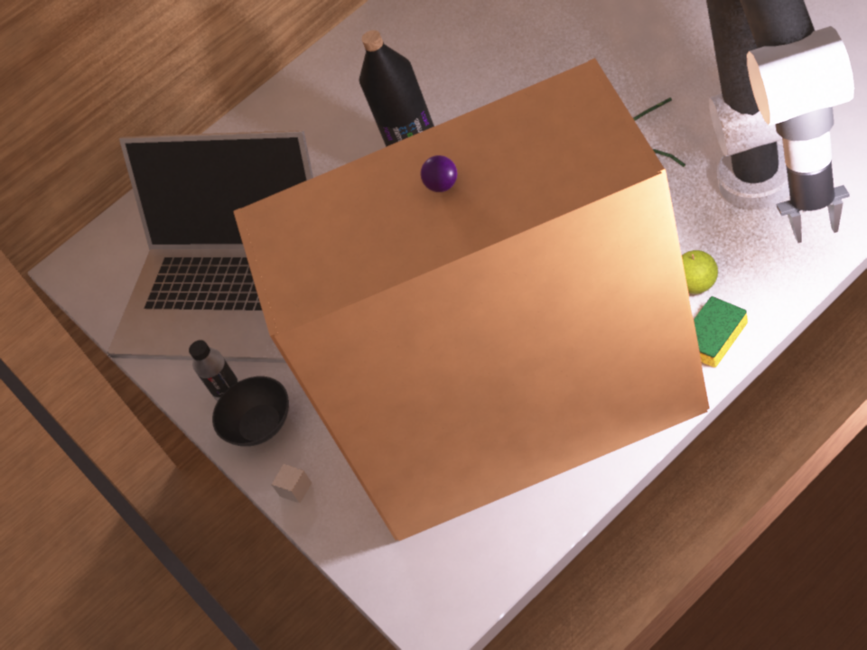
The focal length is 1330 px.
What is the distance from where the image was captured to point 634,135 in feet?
5.005

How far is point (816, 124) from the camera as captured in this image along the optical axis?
1.587 metres

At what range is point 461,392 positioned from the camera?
1.664 meters

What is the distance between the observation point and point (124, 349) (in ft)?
7.267

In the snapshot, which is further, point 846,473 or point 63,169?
point 63,169

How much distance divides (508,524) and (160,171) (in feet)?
2.900

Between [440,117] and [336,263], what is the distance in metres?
0.893

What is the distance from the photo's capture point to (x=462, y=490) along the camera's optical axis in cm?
182.5

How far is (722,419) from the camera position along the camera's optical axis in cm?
266.1

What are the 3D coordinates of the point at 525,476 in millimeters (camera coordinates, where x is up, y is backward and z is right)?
(-210, -1845, 127)

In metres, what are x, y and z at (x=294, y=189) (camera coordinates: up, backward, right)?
(0.166, -1.623, -0.169)

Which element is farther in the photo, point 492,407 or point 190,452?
point 190,452

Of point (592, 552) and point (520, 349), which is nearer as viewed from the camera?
point (520, 349)

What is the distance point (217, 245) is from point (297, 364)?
31.93 inches

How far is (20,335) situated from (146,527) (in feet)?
5.432

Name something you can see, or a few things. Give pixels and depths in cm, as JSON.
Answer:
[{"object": "sponge", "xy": [718, 329], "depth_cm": 190.3}, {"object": "bottle", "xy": [211, 368], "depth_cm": 204.0}]

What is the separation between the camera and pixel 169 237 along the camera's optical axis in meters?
2.317

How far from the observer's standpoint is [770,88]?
154.4 cm
